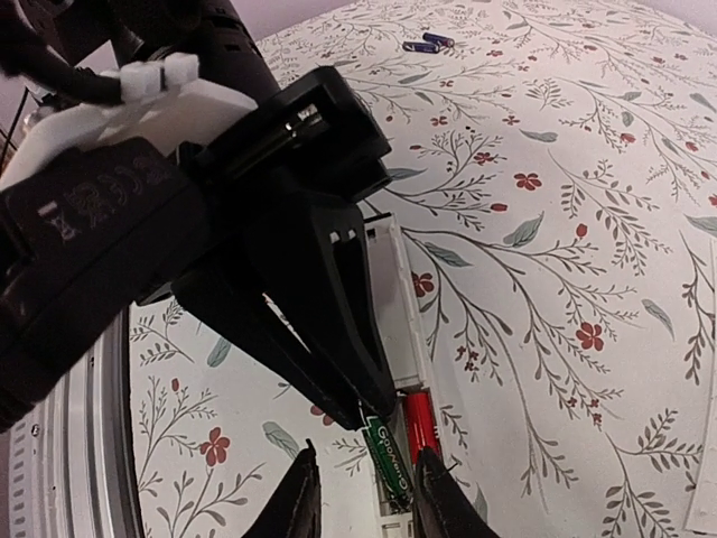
- So how far is the red battery at (421, 432) from the spot at pixel (606, 237)? Give it in millimetres. Return JSON.
- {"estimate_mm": 141}
- I want to know how far the white remote control at (394, 269) is from the camera. Give it in millimetres. Return JSON.
- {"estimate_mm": 169}
- Find the distance between the green battery at (387, 454) and the camera. Give it in millimetres. Return JSON.
- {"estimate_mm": 118}
- What's the distance from my viewpoint to the red battery at (421, 432)? Give it in millimetres. Return JSON.
- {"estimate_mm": 126}
